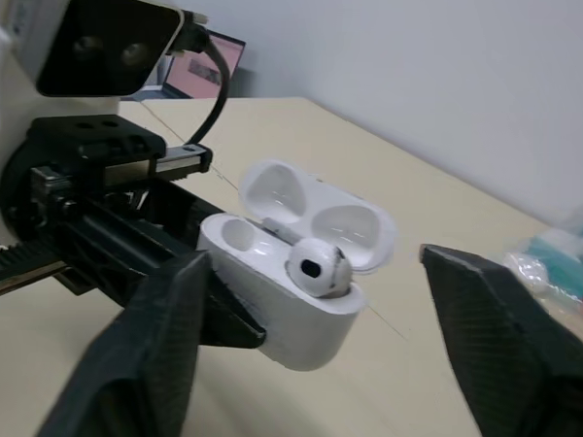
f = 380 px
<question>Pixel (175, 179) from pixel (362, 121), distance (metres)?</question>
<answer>approximately 0.702 m</answer>
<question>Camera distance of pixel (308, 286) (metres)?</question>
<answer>approximately 0.092 m</answer>
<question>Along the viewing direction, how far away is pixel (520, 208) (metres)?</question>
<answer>approximately 0.634 m</answer>
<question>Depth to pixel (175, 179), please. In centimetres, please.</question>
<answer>approximately 15.5 cm</answer>
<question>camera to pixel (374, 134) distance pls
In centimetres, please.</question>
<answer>approximately 78.6 cm</answer>
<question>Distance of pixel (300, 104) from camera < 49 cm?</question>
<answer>no</answer>
